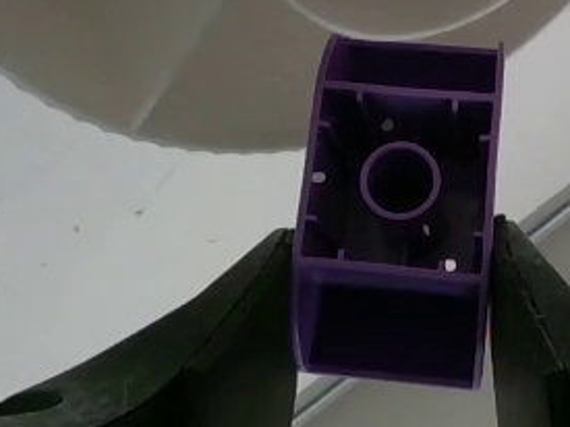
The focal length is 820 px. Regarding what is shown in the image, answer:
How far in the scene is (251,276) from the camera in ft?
0.386

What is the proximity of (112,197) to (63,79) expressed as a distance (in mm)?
156

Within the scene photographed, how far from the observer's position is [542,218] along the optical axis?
1.490ft

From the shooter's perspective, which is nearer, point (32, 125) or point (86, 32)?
point (86, 32)

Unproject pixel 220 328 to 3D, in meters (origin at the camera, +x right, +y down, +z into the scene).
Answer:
(-0.007, 0.013, 0.099)

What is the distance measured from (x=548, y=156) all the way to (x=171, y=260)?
0.186 m

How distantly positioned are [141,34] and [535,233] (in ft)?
1.174

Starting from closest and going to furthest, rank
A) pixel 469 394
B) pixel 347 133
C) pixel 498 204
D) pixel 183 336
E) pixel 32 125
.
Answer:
pixel 183 336 < pixel 347 133 < pixel 32 125 < pixel 498 204 < pixel 469 394

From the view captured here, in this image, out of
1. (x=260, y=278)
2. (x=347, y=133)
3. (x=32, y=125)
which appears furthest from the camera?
(x=32, y=125)

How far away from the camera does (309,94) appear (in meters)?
0.171

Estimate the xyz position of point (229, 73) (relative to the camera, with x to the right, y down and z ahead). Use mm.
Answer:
(-11, -27, 159)

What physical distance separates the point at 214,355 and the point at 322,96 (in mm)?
58

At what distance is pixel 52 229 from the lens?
29.9cm

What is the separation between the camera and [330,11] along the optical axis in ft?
0.402

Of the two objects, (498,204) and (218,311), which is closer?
(218,311)

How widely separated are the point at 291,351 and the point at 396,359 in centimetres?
1.9

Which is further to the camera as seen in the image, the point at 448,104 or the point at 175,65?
the point at 175,65

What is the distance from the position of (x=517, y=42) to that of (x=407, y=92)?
60mm

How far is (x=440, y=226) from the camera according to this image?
138mm

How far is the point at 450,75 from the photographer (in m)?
0.137

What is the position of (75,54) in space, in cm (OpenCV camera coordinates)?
(-3.7, -2.8, 15.2)

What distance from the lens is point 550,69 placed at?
34.0cm

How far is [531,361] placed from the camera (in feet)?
0.278
